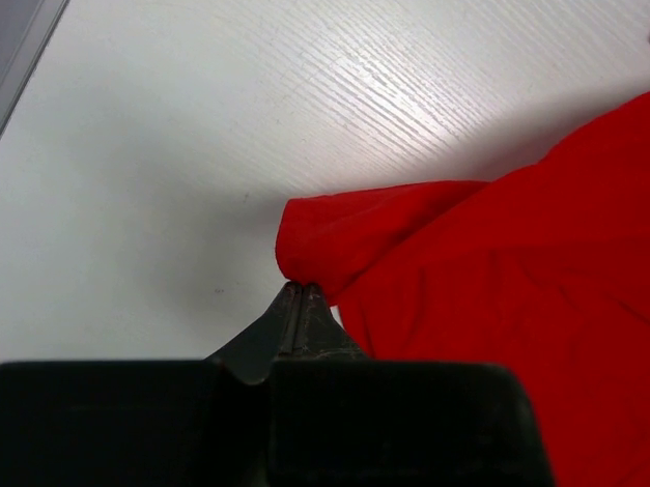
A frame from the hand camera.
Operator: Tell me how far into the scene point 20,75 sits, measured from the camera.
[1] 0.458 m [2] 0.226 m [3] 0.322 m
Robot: [2] 0.226 m
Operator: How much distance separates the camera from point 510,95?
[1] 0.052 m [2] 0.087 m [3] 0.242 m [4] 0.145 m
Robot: [3] 0.242 m
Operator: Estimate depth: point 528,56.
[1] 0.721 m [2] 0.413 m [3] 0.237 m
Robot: [3] 0.237 m
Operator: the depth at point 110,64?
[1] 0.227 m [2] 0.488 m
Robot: [1] 0.227 m
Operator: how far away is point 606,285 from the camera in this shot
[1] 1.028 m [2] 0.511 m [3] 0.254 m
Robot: [3] 0.254 m
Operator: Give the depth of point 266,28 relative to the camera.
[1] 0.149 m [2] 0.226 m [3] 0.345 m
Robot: [2] 0.226 m
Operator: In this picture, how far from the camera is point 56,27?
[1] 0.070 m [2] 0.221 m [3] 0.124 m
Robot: [2] 0.221 m
